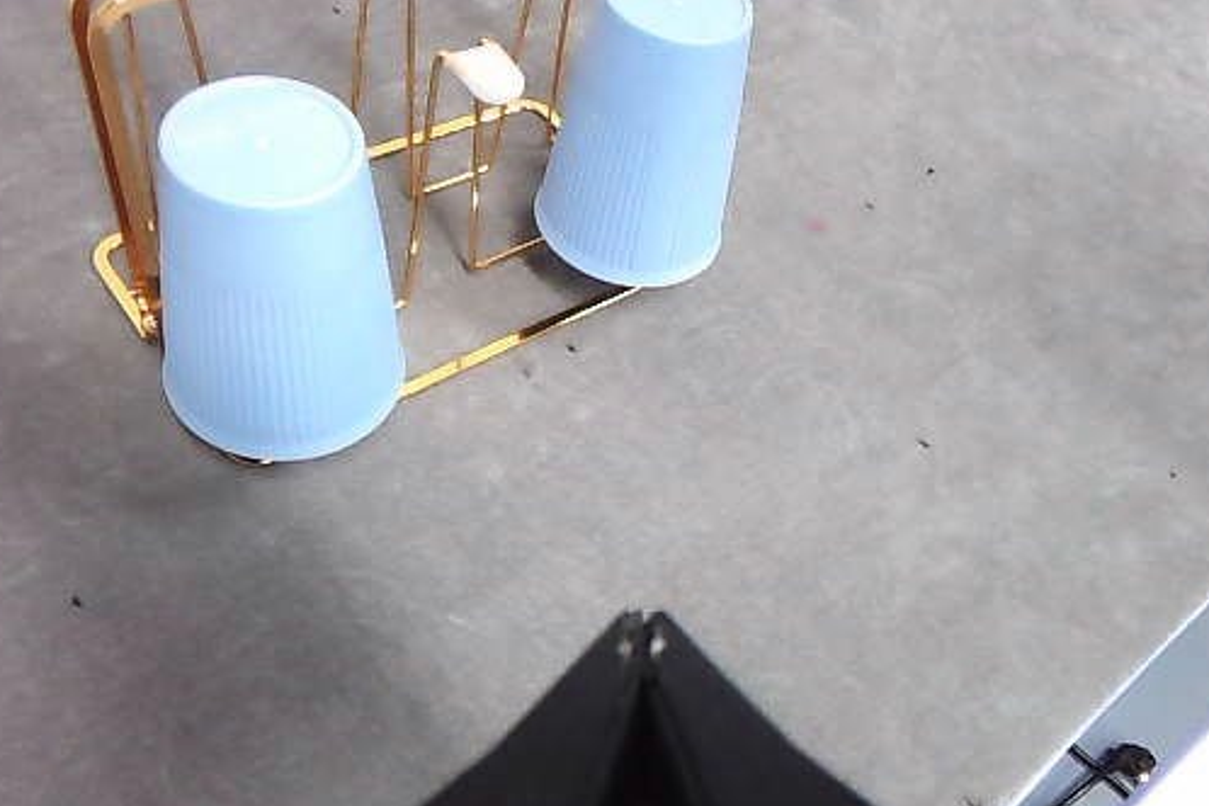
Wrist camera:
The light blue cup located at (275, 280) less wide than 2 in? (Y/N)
N.
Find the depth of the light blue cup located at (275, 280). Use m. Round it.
0.33 m.
